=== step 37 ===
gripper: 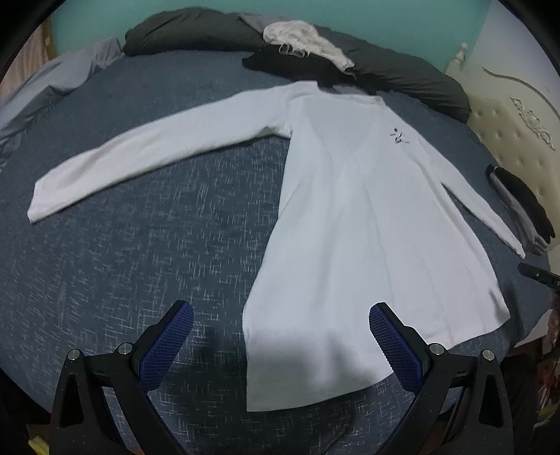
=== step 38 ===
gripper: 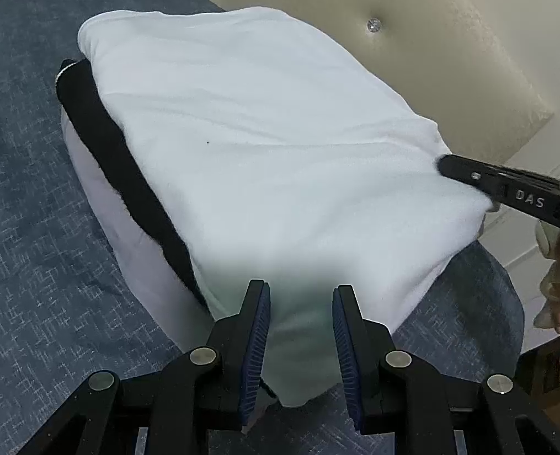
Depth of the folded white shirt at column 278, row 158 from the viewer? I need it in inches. 6.6
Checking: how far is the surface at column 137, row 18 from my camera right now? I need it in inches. 9.1
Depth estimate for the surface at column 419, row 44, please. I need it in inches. 14.6
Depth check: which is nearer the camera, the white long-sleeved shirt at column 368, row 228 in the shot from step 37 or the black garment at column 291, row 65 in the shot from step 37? white long-sleeved shirt
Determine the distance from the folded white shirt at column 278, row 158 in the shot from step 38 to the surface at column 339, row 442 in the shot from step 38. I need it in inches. 8.7
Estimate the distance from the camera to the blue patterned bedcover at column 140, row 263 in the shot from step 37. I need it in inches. 6.9
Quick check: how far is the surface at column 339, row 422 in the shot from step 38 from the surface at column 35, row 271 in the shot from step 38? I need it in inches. 10.6
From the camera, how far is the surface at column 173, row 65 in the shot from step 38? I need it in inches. 7.9
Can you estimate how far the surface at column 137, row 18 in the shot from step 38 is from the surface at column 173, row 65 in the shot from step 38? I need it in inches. 3.6
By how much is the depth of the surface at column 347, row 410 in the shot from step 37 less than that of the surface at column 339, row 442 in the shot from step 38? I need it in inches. 3.4
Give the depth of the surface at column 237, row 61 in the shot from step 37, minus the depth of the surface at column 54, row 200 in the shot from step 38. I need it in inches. 10.3
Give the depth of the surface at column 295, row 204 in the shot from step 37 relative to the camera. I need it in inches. 9.5
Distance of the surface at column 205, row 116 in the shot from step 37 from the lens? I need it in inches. 11.4
